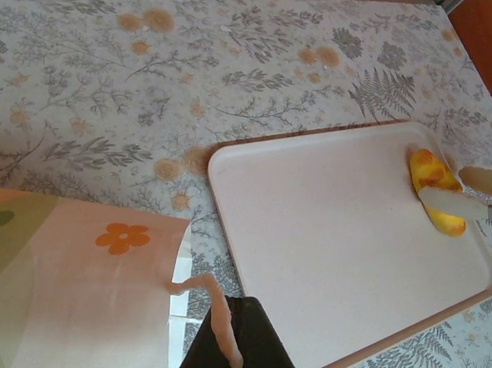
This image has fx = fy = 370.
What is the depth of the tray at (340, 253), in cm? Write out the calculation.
True size ≈ 27.3 cm
Edges: (300, 136), (401, 341)
Apparent size = √((401 − 300)² + (341 − 136)²) = 229 px
Distance from the camera = focal length × true size / apparent size = 370 × 27.3 / 229 = 44.1 cm
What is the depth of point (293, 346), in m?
0.39
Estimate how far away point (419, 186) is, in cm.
51.4
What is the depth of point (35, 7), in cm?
42.6
